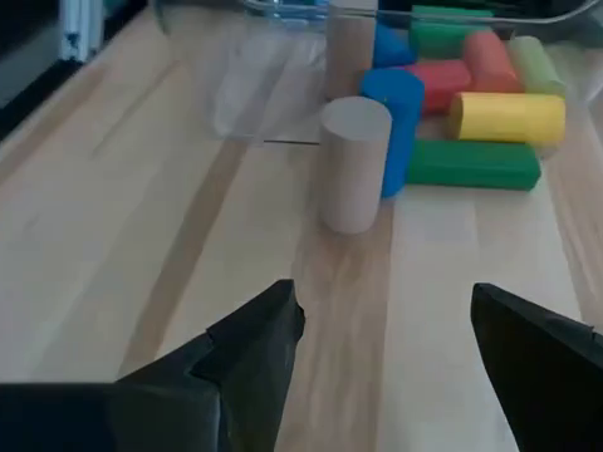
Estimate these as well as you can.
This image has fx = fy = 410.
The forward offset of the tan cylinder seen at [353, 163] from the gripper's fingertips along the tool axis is 7 cm.
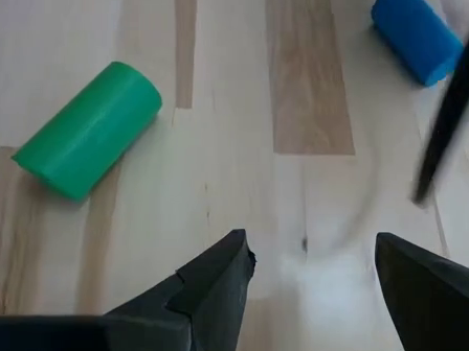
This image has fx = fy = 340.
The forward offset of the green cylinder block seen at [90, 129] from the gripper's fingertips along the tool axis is 5 cm.
